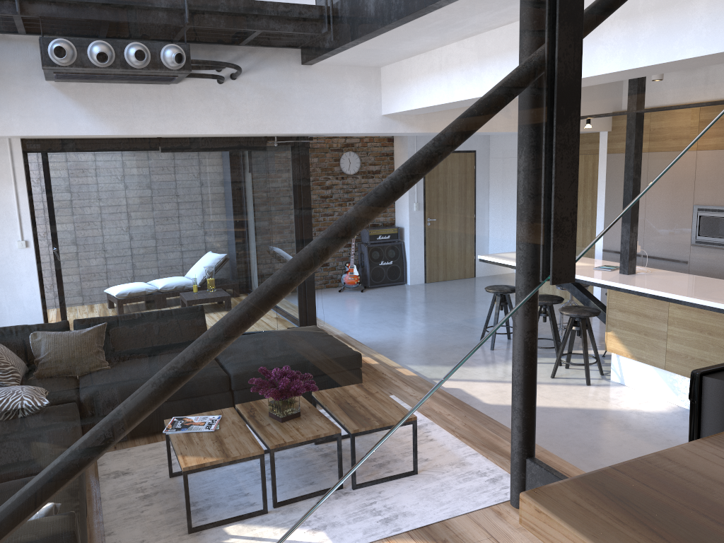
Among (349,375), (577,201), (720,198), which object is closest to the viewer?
(349,375)

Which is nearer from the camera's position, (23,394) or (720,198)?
(23,394)

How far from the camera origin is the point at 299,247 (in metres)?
0.47

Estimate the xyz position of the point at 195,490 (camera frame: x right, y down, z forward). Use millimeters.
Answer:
(-123, 154, 463)

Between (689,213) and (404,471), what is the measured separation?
4.71 m

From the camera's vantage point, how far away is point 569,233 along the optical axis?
569 millimetres

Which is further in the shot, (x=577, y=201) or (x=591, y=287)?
(x=591, y=287)

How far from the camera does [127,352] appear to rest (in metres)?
0.43

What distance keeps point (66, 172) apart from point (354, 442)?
0.30m

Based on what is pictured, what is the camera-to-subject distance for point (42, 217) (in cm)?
39

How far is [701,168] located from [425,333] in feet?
22.6

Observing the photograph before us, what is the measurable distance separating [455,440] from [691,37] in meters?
3.63

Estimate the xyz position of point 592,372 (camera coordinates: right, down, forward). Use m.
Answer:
(2.12, 0.85, 5.78)

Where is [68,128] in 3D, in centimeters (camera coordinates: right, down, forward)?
(-18, -10, 39)

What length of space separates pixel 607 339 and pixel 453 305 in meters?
5.36

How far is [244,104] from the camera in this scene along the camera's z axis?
1.43 feet

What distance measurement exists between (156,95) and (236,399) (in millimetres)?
221

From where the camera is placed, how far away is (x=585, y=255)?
798cm

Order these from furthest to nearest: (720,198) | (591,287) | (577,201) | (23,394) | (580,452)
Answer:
(591,287) > (720,198) > (580,452) > (577,201) > (23,394)

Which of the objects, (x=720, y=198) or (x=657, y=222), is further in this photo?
(x=657, y=222)

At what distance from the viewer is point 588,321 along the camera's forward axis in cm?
559

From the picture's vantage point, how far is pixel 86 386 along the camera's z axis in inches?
16.5

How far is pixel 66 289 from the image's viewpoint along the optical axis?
405 mm
